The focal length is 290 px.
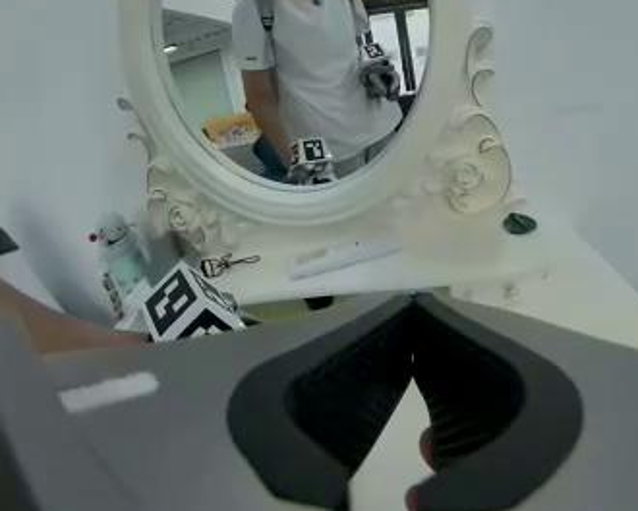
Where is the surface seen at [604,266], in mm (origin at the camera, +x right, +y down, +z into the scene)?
(475, 59, 366)

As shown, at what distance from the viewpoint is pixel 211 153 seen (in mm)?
501

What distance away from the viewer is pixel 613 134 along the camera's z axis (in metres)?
0.31

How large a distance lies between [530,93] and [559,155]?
0.430 ft

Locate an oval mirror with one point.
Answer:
[300, 47]

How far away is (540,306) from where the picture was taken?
380mm

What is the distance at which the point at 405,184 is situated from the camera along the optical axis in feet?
1.45

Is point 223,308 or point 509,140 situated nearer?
point 223,308

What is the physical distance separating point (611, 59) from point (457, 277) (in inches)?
17.86

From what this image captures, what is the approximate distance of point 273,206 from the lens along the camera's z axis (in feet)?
1.64

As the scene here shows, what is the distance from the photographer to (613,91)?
0.887 ft

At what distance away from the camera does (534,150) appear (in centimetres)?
36.4

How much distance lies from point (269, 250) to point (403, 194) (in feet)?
0.85

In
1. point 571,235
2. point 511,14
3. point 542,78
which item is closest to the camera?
point 511,14

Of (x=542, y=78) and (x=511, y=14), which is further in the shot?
(x=542, y=78)

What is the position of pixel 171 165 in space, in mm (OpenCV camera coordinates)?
(-262, -138, 500)

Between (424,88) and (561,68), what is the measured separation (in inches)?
9.13

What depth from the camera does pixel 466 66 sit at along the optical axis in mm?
309
